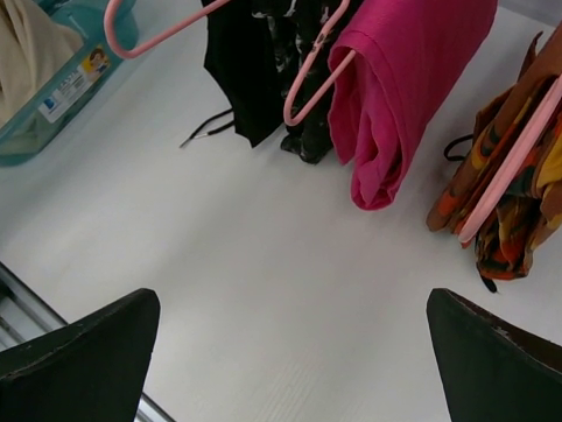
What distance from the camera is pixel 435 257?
1.690 ft

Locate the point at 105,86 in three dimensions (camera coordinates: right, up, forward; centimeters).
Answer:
(-26.4, 18.6, 70.9)

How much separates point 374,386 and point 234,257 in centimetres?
22.0

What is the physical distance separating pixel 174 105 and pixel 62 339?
2.004ft

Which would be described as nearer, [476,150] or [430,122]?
[476,150]

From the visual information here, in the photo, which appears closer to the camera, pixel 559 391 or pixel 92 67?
pixel 559 391

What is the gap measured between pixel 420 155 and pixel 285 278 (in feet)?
0.75

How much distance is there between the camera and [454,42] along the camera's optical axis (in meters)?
0.39

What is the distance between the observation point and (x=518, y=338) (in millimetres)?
97

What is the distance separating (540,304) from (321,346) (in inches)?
9.53

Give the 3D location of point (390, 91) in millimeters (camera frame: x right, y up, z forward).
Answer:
(78, 85, 326)

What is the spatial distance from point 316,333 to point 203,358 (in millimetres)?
131

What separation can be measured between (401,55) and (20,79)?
0.52 meters

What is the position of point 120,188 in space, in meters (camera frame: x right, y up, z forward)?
(-0.215, 0.030, 0.626)

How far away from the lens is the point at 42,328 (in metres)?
0.56

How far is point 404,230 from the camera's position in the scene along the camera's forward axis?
53.5 cm

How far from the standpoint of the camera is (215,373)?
501 millimetres

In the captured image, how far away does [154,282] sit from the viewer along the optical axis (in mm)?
560

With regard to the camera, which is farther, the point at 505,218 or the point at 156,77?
the point at 156,77

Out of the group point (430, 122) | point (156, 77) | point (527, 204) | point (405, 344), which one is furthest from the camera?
point (156, 77)

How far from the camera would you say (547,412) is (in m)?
0.07

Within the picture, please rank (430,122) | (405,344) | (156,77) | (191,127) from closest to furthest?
(405,344) < (430,122) < (191,127) < (156,77)

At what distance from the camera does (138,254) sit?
0.58m
